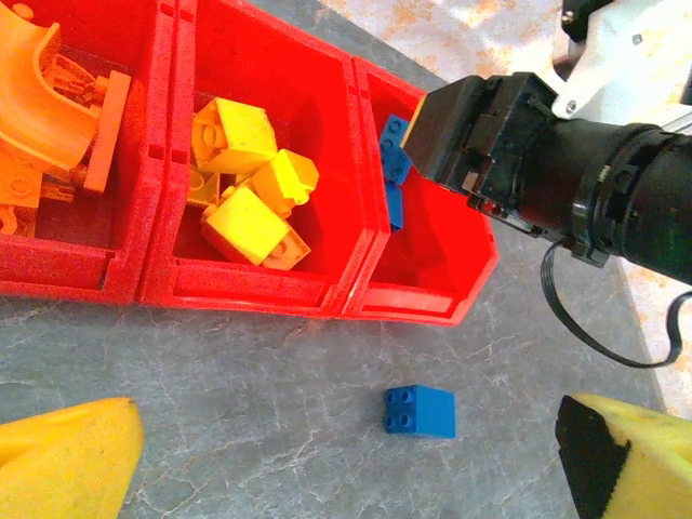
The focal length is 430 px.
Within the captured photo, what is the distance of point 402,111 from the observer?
1.140 feet

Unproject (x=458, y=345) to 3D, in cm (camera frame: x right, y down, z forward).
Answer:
(10.6, 7.6, 38.2)

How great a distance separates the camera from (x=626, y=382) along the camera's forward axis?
0.547 metres

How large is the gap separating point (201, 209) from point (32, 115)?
0.100 m

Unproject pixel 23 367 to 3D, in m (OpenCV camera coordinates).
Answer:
(-0.150, 0.050, 0.199)

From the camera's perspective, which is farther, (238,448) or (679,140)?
(238,448)

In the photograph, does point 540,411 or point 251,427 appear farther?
point 540,411

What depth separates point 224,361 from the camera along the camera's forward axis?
0.837 ft

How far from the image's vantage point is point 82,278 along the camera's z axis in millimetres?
193

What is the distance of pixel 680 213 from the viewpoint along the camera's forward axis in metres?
0.155

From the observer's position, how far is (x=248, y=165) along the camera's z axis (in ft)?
0.873

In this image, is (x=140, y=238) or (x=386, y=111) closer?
(x=140, y=238)

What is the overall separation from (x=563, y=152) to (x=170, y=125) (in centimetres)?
18.3

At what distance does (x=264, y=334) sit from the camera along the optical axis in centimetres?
27.6

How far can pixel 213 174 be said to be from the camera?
263 mm

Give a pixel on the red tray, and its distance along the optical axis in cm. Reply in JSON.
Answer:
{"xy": [238, 294], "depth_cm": 23.7}

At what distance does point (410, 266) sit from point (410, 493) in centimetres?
17.7

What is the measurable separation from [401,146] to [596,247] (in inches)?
4.84
